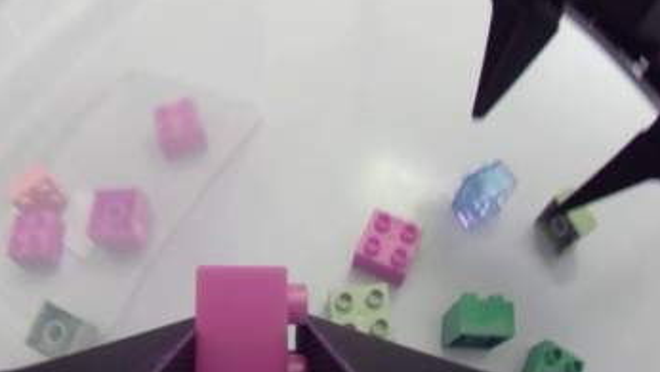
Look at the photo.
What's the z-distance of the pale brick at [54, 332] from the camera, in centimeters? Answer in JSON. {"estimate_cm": 18.8}
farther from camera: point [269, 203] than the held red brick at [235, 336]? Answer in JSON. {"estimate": true}
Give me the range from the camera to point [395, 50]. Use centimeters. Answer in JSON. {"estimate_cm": 35.9}
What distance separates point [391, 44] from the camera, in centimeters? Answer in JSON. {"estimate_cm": 36.4}
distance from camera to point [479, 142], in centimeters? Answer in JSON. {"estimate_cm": 30.7}
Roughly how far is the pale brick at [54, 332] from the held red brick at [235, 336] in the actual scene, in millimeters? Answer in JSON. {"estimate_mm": 166}
